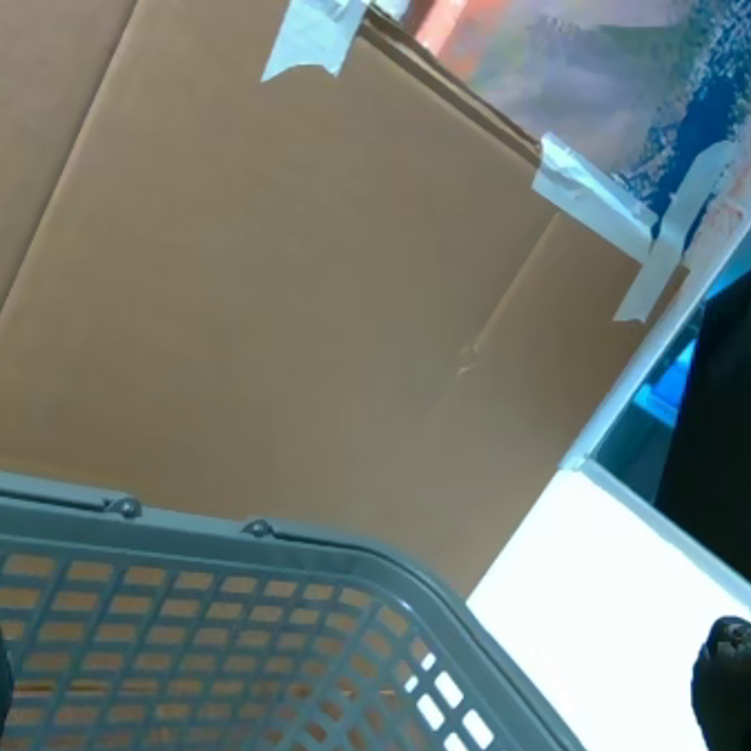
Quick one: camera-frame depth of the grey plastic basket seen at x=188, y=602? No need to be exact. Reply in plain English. Looks like 479 mm.
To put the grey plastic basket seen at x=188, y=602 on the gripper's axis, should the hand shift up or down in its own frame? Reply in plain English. It's down.
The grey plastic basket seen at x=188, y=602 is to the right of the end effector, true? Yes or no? No
